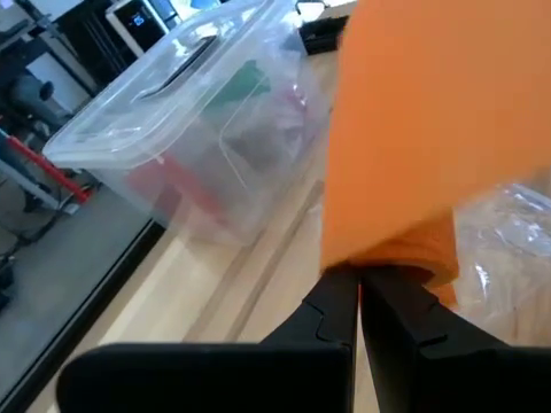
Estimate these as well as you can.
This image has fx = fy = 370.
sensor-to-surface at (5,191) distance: 3520 mm
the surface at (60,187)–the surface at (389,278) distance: 3876 mm
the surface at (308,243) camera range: 352 mm
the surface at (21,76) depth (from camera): 3279 mm
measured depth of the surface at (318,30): 647 mm
